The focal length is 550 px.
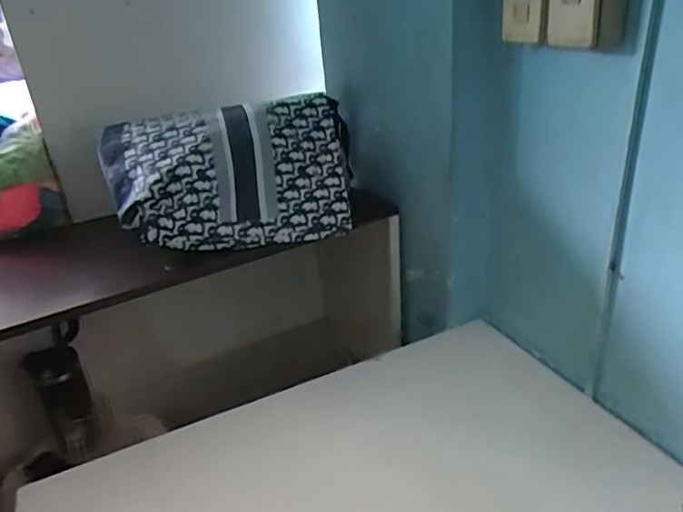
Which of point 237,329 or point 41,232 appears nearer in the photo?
point 41,232

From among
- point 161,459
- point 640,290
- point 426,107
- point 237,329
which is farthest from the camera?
point 237,329

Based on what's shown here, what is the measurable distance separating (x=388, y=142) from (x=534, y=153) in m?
0.257

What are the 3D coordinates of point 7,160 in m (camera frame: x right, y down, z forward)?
(-0.566, -0.162, 0.930)

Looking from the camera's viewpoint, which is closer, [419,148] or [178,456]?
[178,456]

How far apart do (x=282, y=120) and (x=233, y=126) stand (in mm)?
86

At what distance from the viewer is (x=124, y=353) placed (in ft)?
3.891

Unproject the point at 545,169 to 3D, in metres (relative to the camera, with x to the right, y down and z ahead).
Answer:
(0.330, -0.140, 0.888)

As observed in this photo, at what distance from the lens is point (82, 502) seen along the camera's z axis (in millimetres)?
753

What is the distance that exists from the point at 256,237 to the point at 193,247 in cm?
9.9

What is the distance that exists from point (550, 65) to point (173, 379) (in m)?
1.010

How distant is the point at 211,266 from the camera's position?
847mm

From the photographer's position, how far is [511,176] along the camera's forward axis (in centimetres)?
90.0

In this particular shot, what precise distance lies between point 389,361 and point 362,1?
67.1 cm

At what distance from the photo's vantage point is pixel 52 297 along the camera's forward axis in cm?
95.0

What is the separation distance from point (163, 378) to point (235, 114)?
660mm

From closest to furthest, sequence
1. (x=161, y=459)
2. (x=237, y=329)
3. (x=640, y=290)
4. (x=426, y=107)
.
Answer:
(x=640, y=290) < (x=161, y=459) < (x=426, y=107) < (x=237, y=329)

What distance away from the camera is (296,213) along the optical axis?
35.32 inches

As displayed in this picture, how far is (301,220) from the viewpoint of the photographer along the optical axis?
89.5 cm

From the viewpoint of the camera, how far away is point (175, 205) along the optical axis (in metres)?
0.840

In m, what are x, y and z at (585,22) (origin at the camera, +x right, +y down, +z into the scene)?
(0.274, -0.263, 0.616)

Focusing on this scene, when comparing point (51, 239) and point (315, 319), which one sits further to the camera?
point (315, 319)

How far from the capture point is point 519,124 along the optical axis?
2.766 feet
